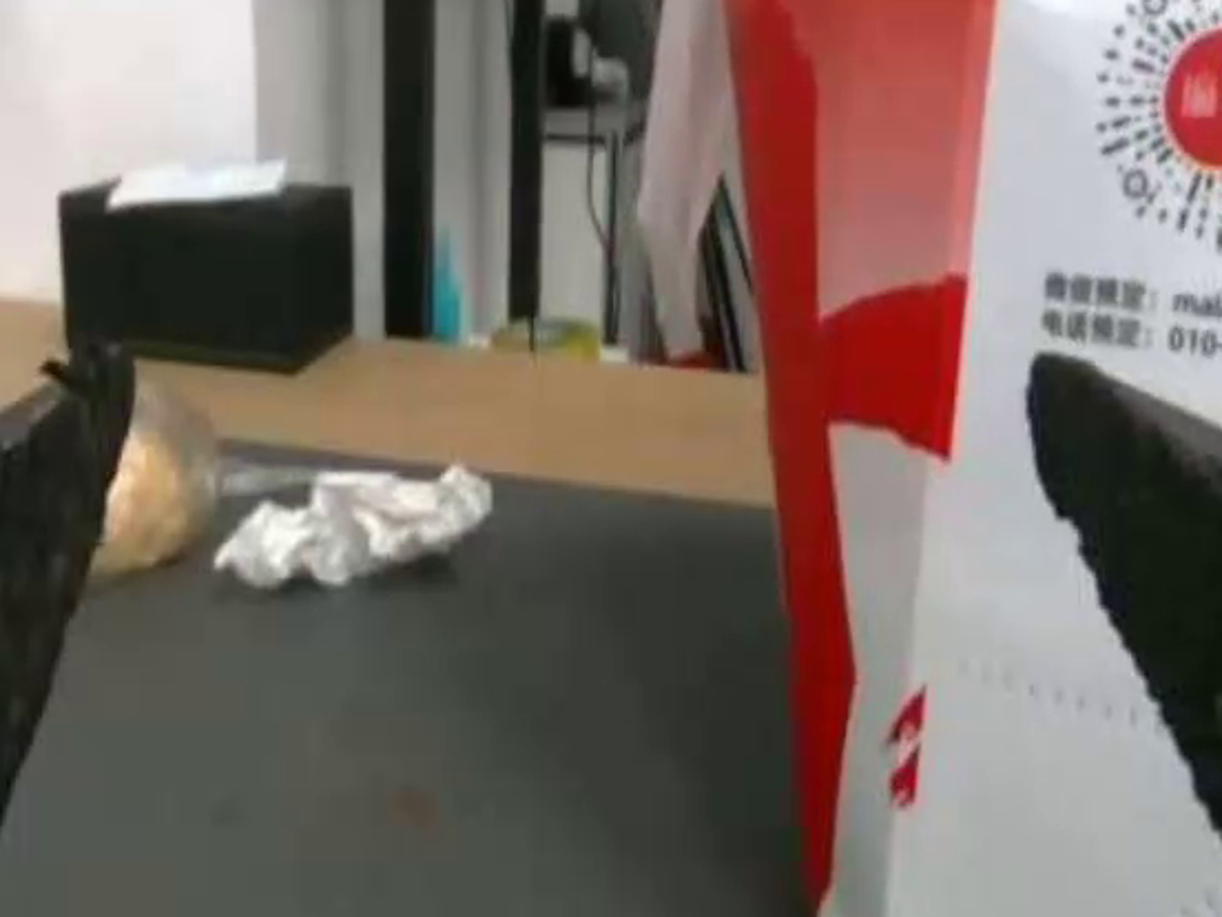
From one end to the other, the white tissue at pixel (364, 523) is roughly 0.119 meters.
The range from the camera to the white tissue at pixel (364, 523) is 0.507 meters.
